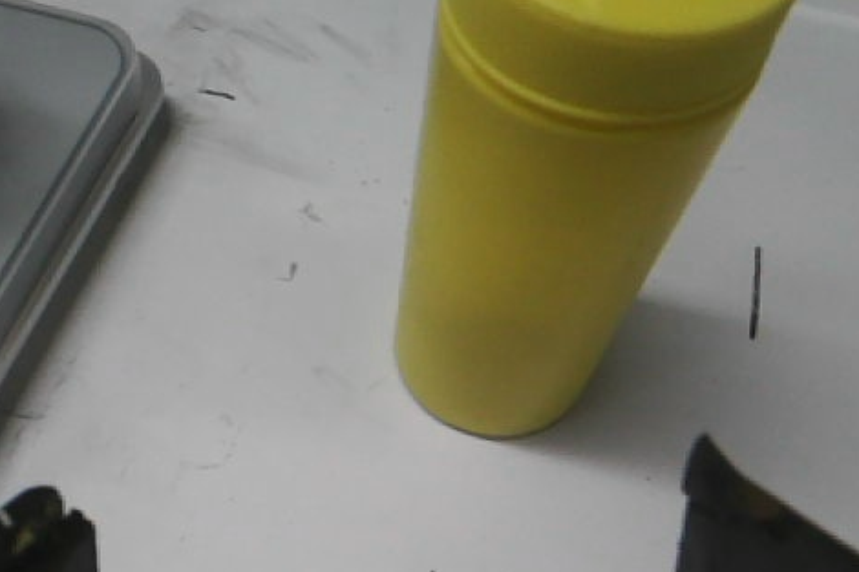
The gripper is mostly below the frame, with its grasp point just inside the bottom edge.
Operator: Compute the distance along the gripper's forward axis from the finger tips to the bottle located at (611, 10). Use mm. Don't use digits.
Robot: Fifty-two millimetres.
Operator: How do I reposition the tool tip sideways and up or down so it's aimed at the bottle located at (611, 10)? Use mm. Don't use digits.
Robot: Right thirty-six millimetres, up sixty-three millimetres.
